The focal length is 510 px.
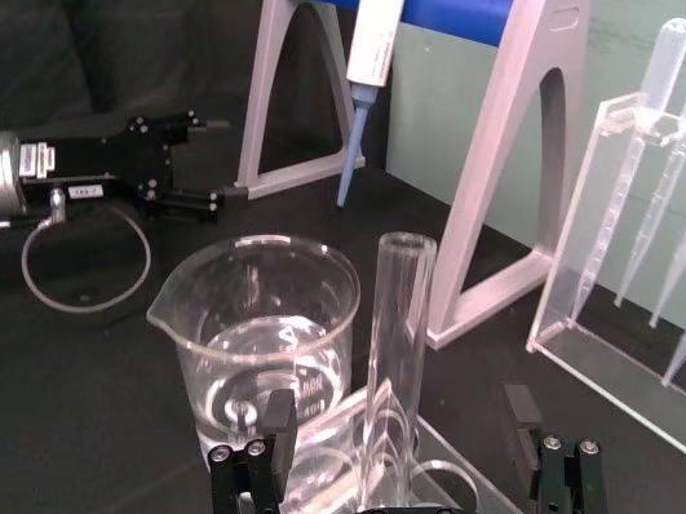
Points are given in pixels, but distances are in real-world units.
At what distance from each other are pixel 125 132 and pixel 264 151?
0.29 meters

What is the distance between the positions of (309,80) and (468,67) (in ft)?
0.94

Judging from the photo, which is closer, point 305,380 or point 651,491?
point 305,380

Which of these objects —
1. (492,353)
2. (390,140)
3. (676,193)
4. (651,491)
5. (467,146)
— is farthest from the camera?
(390,140)

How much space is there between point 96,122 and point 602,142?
68.6 cm

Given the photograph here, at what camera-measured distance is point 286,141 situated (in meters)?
0.70

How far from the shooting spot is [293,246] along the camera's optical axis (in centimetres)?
28.3

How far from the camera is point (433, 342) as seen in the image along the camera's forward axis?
0.38m

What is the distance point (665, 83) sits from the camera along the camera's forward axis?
26.1cm

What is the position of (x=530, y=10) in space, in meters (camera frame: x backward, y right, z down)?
(-0.276, 0.105, -0.138)

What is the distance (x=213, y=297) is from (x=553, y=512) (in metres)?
0.20

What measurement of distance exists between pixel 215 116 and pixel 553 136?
54.3 cm

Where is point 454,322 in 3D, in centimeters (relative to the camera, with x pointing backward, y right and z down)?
(-38.9, 8.5, 5.0)

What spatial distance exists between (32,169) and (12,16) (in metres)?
0.43

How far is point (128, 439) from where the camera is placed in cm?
31.9

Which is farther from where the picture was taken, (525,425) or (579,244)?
(579,244)

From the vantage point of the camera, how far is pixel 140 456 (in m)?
0.31

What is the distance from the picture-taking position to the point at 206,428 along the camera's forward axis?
0.837 feet

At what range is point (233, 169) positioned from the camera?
618 mm

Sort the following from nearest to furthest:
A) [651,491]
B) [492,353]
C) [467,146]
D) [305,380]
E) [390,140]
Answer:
[305,380] < [651,491] < [492,353] < [467,146] < [390,140]

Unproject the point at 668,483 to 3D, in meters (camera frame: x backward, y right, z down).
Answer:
(-0.298, 0.194, 0.135)

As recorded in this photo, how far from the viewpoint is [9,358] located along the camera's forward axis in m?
0.37

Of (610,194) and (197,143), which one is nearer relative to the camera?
(610,194)
